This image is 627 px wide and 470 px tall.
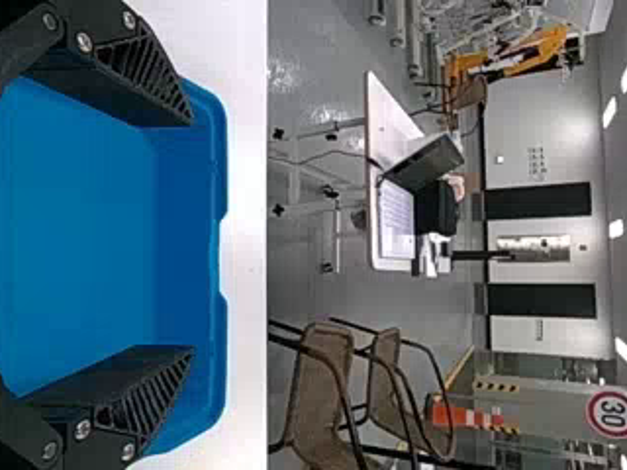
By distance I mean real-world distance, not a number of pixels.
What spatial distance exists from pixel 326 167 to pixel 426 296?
8.760ft

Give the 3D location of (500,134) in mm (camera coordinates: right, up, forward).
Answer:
(3671, 1983, 8060)

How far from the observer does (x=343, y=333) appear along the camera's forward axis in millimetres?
1631

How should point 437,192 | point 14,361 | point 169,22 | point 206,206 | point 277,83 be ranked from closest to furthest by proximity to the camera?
point 14,361 → point 206,206 → point 169,22 → point 437,192 → point 277,83

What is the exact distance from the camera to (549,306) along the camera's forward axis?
7.736 m

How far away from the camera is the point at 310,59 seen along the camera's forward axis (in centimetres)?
242.6

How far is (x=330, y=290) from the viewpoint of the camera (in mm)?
2547

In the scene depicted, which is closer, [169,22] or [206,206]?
[206,206]

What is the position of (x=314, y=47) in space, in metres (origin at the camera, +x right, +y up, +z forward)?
(0.009, 1.090, 2.467)

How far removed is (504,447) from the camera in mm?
7139

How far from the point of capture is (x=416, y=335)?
426.7 cm

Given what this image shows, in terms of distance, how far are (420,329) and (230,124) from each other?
4.170 metres

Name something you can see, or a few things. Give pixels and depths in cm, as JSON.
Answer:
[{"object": "bin", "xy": [79, 235], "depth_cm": 37.1}]

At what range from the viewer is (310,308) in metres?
2.325

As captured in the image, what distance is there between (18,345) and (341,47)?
9.477 ft

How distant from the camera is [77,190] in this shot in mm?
372

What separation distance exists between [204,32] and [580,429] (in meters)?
6.453

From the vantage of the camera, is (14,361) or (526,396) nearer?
(14,361)
